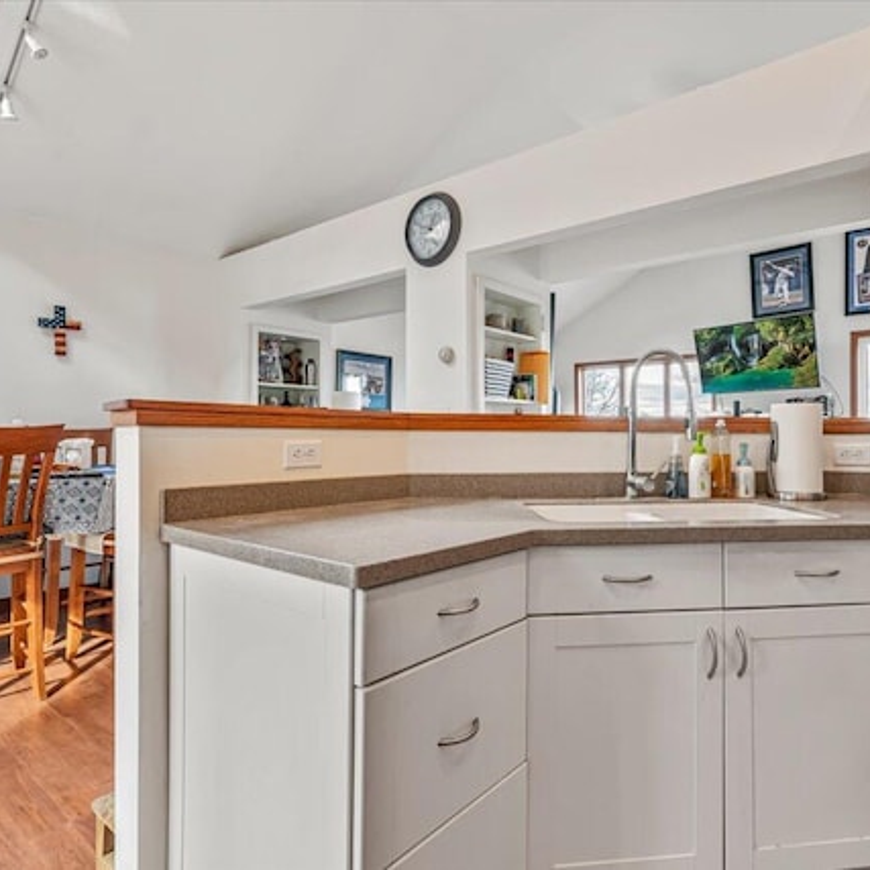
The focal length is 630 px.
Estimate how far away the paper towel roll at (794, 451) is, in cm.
180.3
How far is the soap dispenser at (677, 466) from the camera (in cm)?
187.0
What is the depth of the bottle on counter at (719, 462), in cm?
189.1
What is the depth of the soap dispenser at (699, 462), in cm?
182.2
